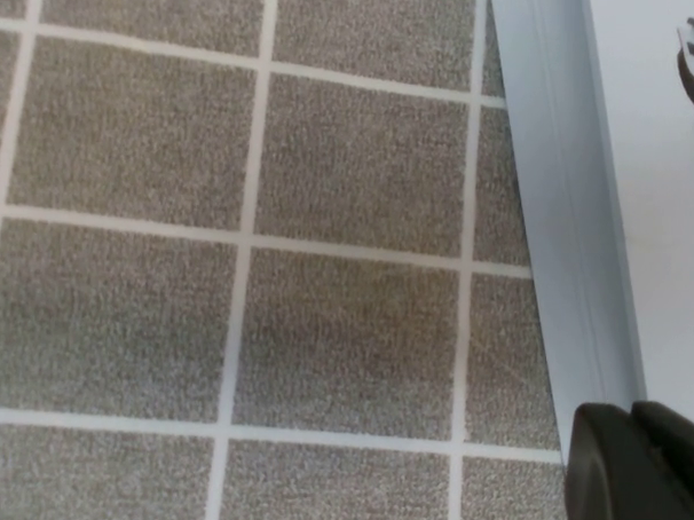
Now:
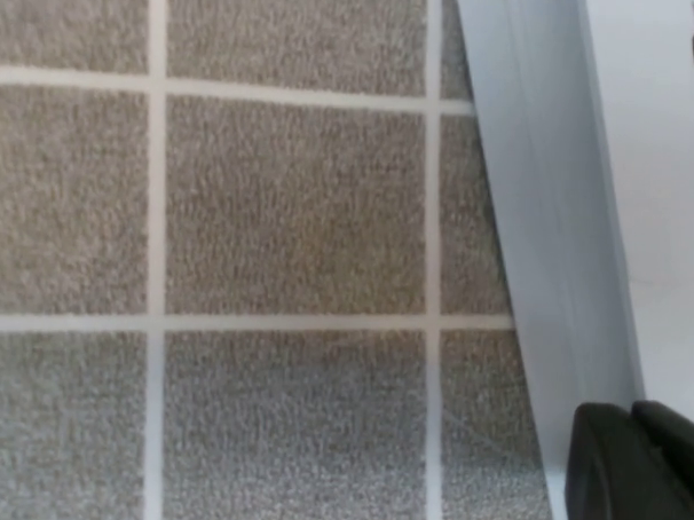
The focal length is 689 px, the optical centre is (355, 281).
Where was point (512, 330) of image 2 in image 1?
[531, 280]
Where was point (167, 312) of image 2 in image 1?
[255, 232]
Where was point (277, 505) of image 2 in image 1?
[328, 397]
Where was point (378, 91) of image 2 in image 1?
[432, 84]
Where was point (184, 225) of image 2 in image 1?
[274, 168]
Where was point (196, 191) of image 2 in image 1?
[285, 145]
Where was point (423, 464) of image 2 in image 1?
[451, 380]
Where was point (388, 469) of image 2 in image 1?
[422, 380]
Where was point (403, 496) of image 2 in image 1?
[433, 404]
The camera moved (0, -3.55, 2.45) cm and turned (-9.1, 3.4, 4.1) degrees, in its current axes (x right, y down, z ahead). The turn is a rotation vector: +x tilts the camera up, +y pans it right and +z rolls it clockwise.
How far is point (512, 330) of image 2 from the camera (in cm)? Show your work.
Same point in image 1: (531, 280)
Lens distortion: small
Corrected for the turn = (531, 280) rotated by (9.1, -3.4, -4.1) degrees = (486, 159)
Disparity in y = 159 - 330 = -171 px
Pixels from centre = 159 - 281 = -122 px
Depth = (focal length · move down - pixels from centre · move ahead) / disparity = (689 · (-3.55) - (-122) · 2.45) / (-171) = (-2445.95 - (-298.9)) / (-171) = -2147.05 / (-171) = 12.6 cm
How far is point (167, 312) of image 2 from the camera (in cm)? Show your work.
Same point in image 1: (255, 232)
Lens distortion: small
Corrected for the turn = (255, 232) rotated by (9.1, -3.4, -4.1) degrees = (203, 128)
Disparity in y = 128 - 312 = -184 px
Pixels from centre = 128 - 281 = -153 px
Depth = (focal length · move down - pixels from centre · move ahead) / disparity = (689 · (-3.55) - (-153) · 2.45) / (-184) = (-2445.95 - (-374.85)) / (-184) = -2071.1 / (-184) = 11.3 cm
